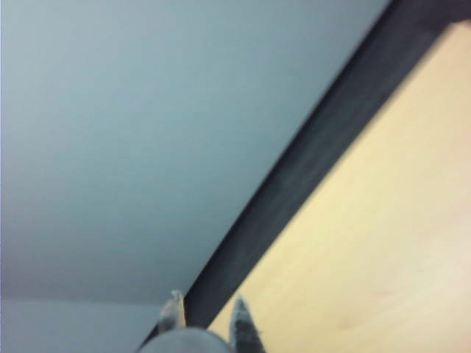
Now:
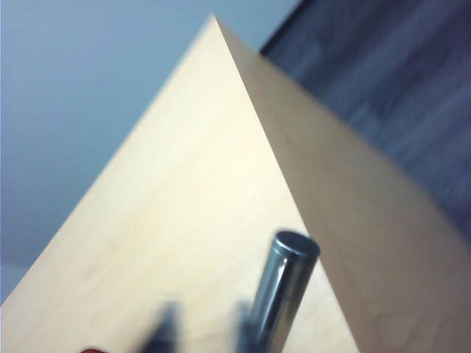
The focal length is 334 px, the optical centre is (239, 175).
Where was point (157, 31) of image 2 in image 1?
[250, 53]
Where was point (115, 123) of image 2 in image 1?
[217, 152]
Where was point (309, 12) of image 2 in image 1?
out of view
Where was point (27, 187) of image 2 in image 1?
[146, 225]
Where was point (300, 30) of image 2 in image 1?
[398, 15]
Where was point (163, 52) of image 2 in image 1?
[256, 73]
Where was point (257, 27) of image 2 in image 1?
[348, 24]
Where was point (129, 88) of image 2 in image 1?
[228, 115]
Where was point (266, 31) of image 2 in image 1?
[357, 26]
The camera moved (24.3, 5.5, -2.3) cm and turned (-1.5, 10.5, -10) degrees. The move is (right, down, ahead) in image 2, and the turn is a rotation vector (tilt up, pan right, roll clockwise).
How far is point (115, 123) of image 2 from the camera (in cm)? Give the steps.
In image 1: (217, 152)
Lens distortion: small
Corrected for the turn = (217, 152) rotated by (1.5, -10.5, 10) degrees = (160, 133)
Disparity in x = 160 - 115 = 45 px
Pixels from centre = 160 - 239 = -79 px
Depth = (focal length * move right - pixels from centre * move ahead) / disparity = (334 * 24.3 - (-79) * (-2.3)) / 45 = (8116.2 - 181.7) / 45 = 7934.5 / 45 = 176.3 cm
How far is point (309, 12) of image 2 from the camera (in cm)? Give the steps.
In image 1: out of view, so can't triangulate
Depth ~ 160.1 cm
